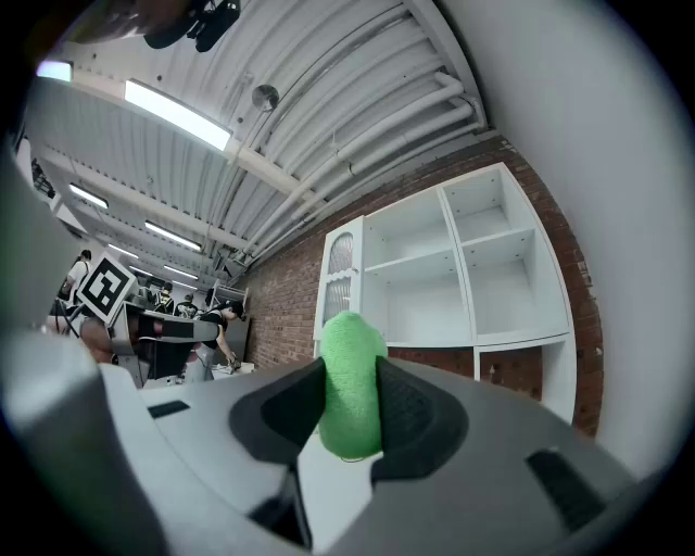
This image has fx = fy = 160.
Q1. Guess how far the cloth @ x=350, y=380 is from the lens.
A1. 9.1 cm.

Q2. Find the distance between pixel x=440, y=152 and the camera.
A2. 102.6 cm.

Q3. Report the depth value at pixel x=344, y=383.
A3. 9.1 cm.

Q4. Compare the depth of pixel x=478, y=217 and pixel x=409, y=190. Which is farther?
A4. Pixel x=409, y=190.

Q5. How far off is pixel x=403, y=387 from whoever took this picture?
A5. 7.2 cm.

